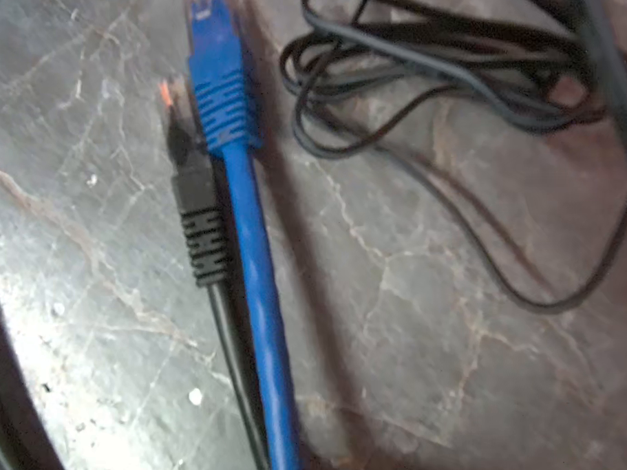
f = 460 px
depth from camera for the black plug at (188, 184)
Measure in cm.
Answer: Approximately 9.8 centimetres.
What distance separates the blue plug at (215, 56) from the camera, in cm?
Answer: Approximately 10.1 centimetres.
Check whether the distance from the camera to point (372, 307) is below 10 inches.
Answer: Yes.
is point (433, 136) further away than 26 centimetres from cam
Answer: No.
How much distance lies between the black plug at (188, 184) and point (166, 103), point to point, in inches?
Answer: Approximately 0.9 inches.
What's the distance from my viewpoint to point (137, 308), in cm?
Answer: Approximately 10.6 centimetres.
